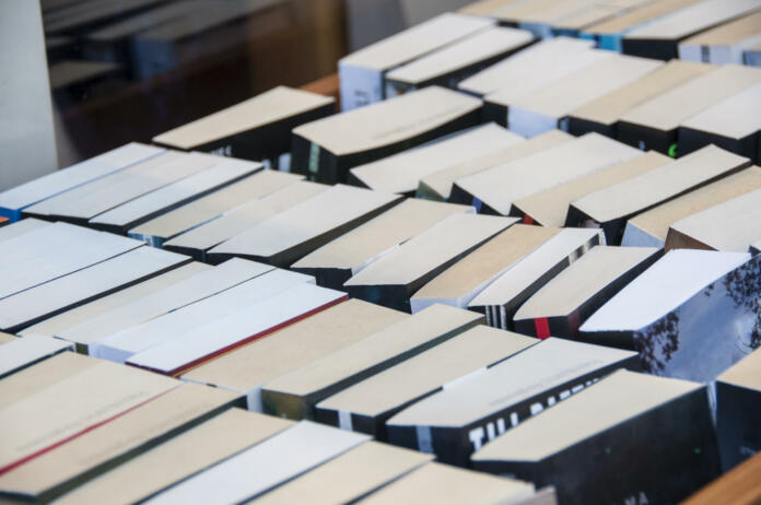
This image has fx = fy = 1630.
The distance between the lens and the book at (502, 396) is 69.0 cm.
